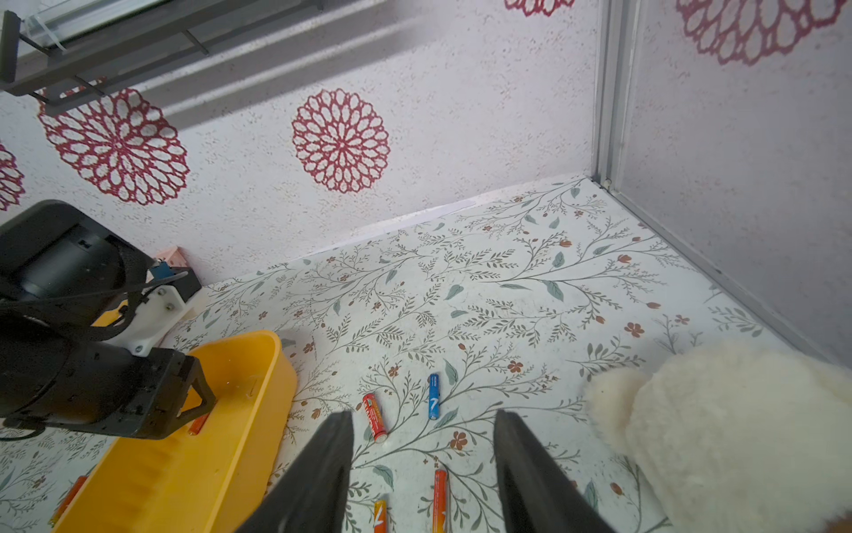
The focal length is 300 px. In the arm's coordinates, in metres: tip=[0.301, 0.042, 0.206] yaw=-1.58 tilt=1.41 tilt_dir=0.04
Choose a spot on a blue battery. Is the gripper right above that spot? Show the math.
Blue battery: pixel (433, 396)
Going straight down, the gripper lands: below the image
Offset right in the image ≈ -0.046 m
Offset up in the image ≈ 0.125 m
Image right, in the arm's axes = (cos(yaw), sin(yaw)) = (cos(-1.58), sin(-1.58)) = (-0.009, -1.000)
Image up, in the arm's axes = (-sin(yaw), cos(yaw)) = (1.000, -0.009)
Move = offset right × image right + offset up × image up = -0.046 × (-0.009, -1.000) + 0.125 × (1.000, -0.009) = (0.125, 0.045) m
New position = tip + move = (0.301, 0.042) + (0.125, 0.045) = (0.426, 0.087) m
Length of the move = √(0.125² + 0.045²) = 0.133 m
Lined up (within 0.02 m)? 0.133 ≥ 0.02, so no
